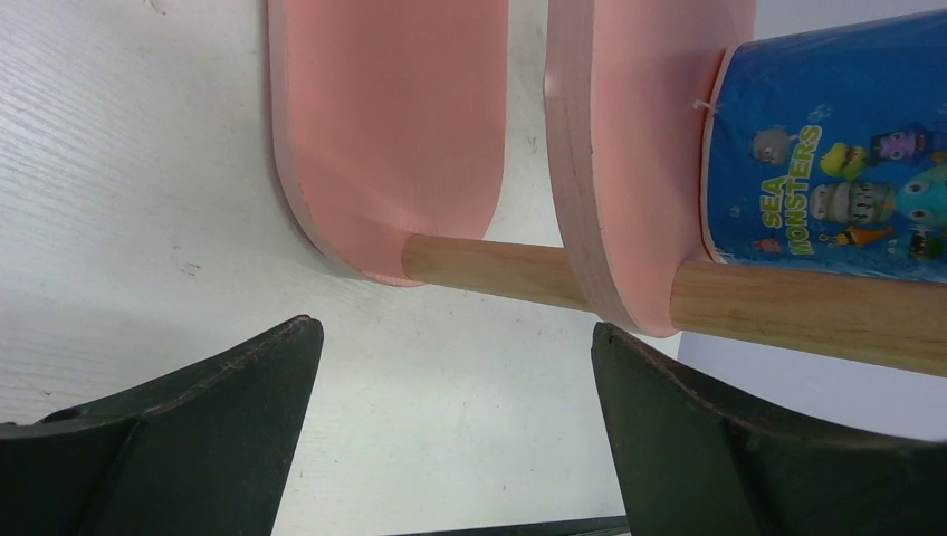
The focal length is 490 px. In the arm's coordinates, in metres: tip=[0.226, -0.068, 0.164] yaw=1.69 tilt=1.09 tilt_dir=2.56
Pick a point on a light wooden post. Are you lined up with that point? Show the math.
Light wooden post: pixel (859, 318)
Going straight down, the gripper lands at: (225, 279)
Error right in the image ~ 0.090 m
Error up in the image ~ 0.002 m
Image right, in the arm's axes = (cos(yaw), sin(yaw)) = (cos(1.69), sin(1.69)) = (-0.119, 0.993)
Image up, in the arm's axes = (-sin(yaw), cos(yaw)) = (-0.993, -0.119)
Move = error right * image right + error up * image up = 0.090 * (-0.119, 0.993) + 0.002 * (-0.993, -0.119) = (-0.013, 0.089) m
New position = tip + move = (0.226, -0.068) + (-0.013, 0.089) = (0.213, 0.021) m
Length of the move = sqrt((-0.013)**2 + 0.089**2) = 0.090 m
Lined up (within 0.02 m)? 0.090 >= 0.02, so no
